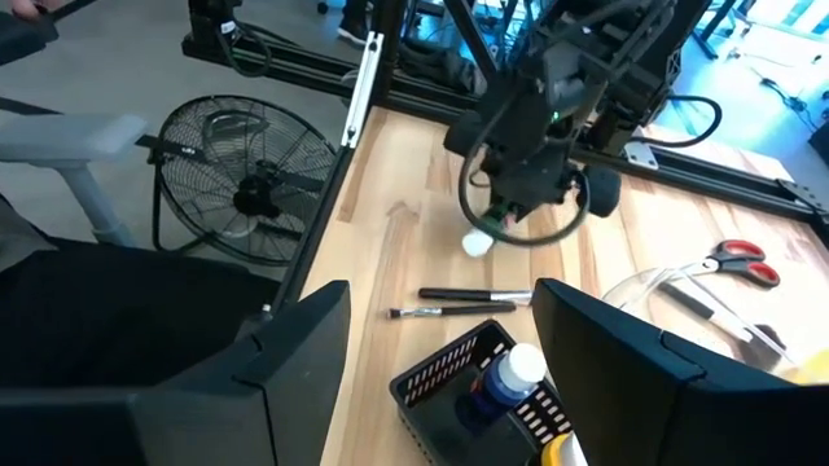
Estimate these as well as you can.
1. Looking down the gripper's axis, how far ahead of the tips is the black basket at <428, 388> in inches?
7.2 inches in the pointing direction.
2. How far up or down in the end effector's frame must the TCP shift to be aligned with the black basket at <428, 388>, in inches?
It's 7.4 inches down in the gripper's frame.
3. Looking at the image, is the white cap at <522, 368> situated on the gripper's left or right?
For the white cap at <522, 368>, it's right.
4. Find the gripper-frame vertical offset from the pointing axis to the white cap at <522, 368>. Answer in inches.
It's 5.0 inches down in the gripper's frame.
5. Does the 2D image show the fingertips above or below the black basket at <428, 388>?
In the 2D image, the fingertips are above the black basket at <428, 388>.
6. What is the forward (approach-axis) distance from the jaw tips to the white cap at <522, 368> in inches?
The white cap at <522, 368> is 5.3 inches ahead.
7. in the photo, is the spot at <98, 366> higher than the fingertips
No.
